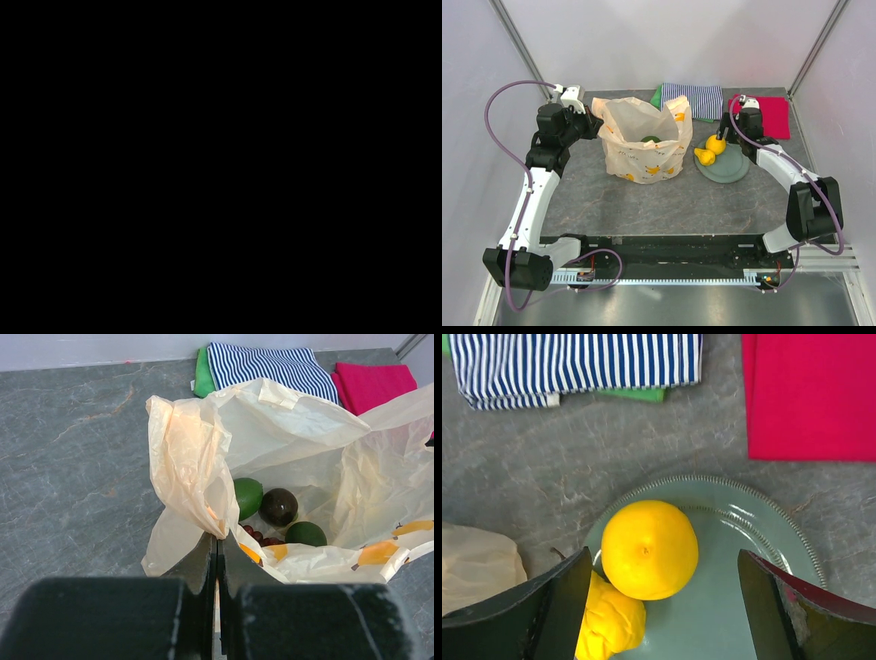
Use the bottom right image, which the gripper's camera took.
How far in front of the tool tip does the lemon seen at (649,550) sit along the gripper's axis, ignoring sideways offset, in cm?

3.1 cm

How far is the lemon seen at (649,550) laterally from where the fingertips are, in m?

left: 0.010 m

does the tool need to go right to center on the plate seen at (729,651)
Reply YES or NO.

YES

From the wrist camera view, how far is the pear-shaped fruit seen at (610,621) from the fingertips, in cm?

9.2 cm

